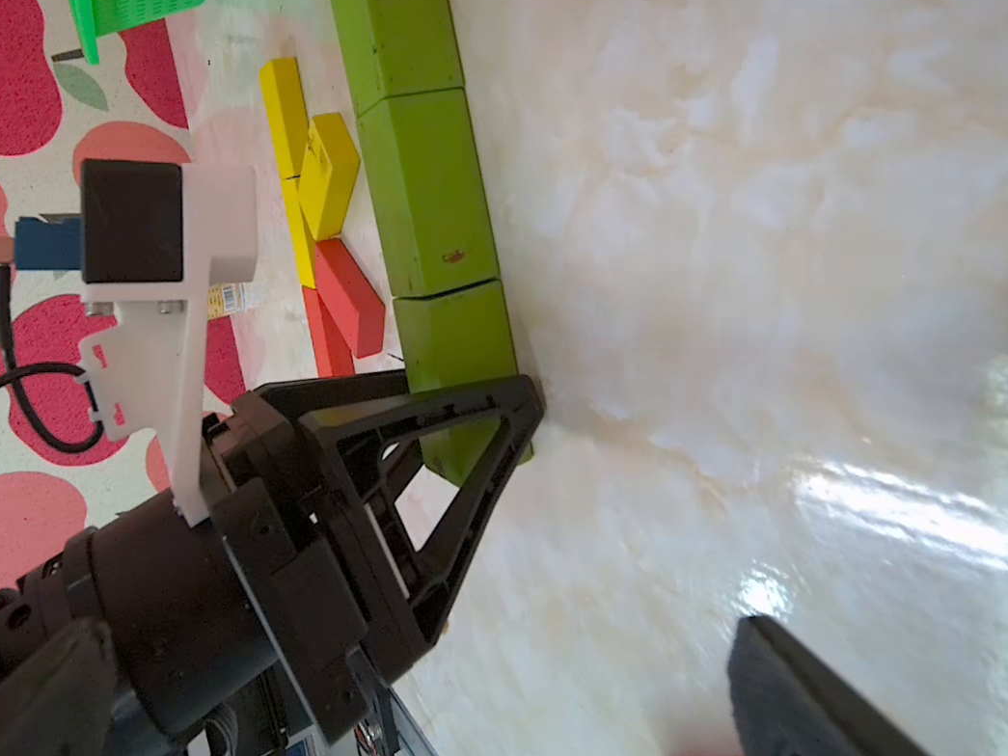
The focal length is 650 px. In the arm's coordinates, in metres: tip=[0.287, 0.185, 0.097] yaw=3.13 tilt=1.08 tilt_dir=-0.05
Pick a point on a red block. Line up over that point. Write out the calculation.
Red block: at (348, 296)
Where the gripper would land: (805, 461)
Gap right in the image ~ -0.215 m
Gap up in the image ~ -0.052 m (measured parallel to the ground, though from here the point appears above the landing spot)
Image right, in the arm's axes = (cos(yaw), sin(yaw)) = (cos(3.13), sin(3.13)) = (-1.000, 0.012)
Image up, in the arm's axes = (-sin(yaw), cos(yaw)) = (-0.012, -1.000)
Move = gap right * image right + gap up * image up = -0.215 * (-1.000, 0.012) + (-0.052) * (-0.012, -1.000) = (0.216, 0.049) m
Target = tip + move = (0.287, 0.185) + (0.216, 0.049) = (0.503, 0.234) m
Distance to move = sqrt(0.216**2 + 0.049**2) = 0.221 m
Lined up before the move (within 0.02 m)? 0.221 >= 0.02, so no
